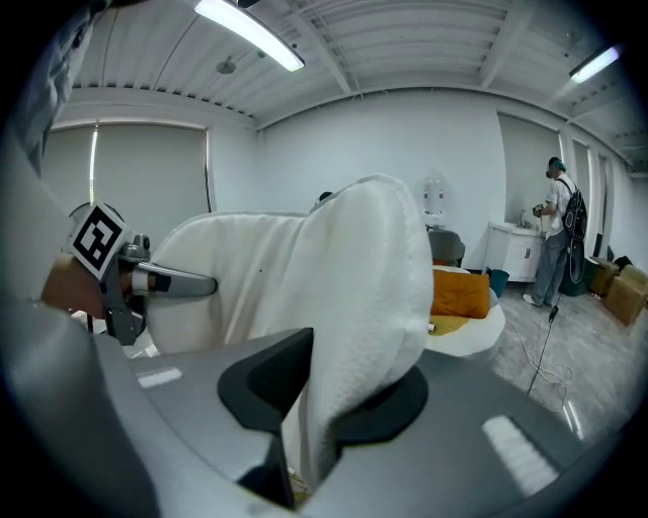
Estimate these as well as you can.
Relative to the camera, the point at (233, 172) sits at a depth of 215.0cm.
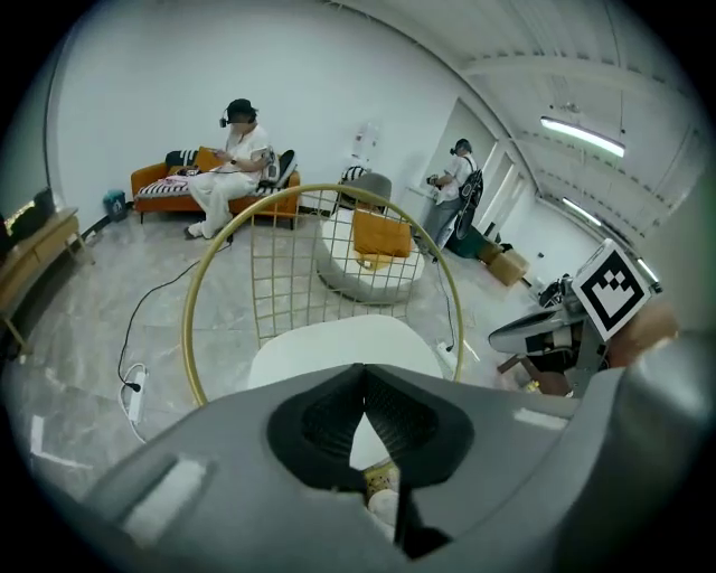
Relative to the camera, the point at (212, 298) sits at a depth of 77.8cm.
